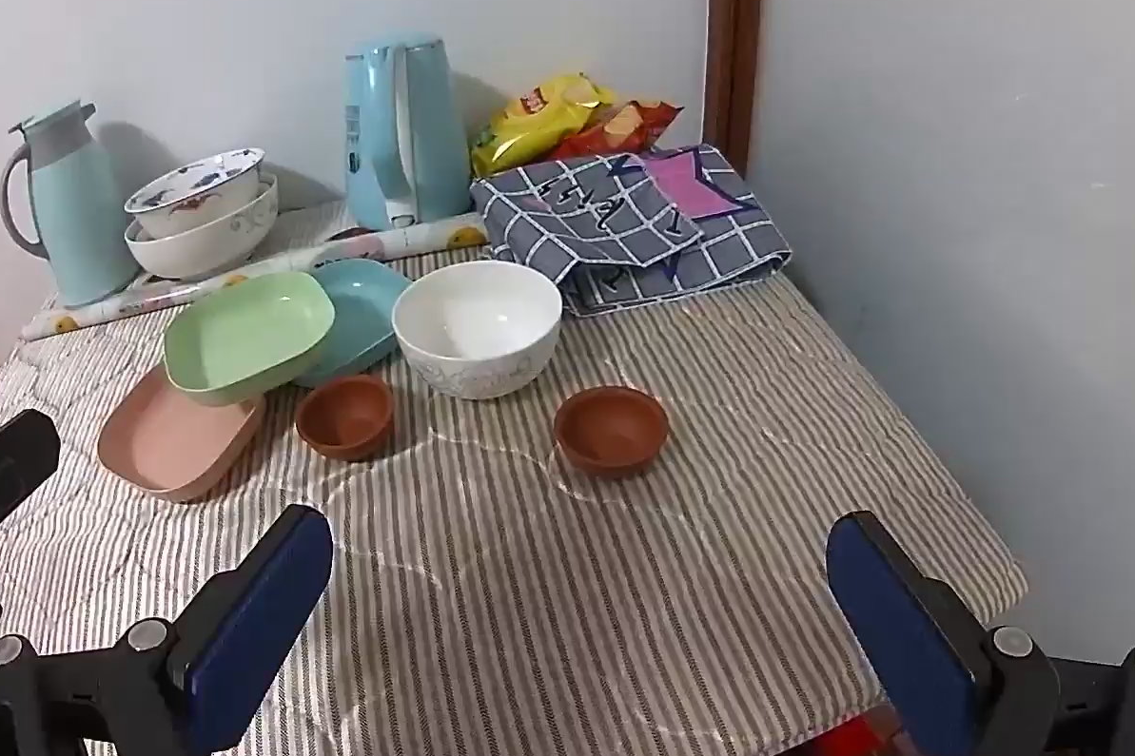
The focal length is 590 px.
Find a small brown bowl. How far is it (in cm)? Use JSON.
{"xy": [613, 433], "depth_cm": 38.4}
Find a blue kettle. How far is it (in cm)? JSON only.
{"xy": [406, 141], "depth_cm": 53.0}
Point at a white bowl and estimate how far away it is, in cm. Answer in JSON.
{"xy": [200, 252], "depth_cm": 49.6}
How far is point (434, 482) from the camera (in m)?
0.359
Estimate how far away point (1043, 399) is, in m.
0.364
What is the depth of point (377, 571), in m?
0.309
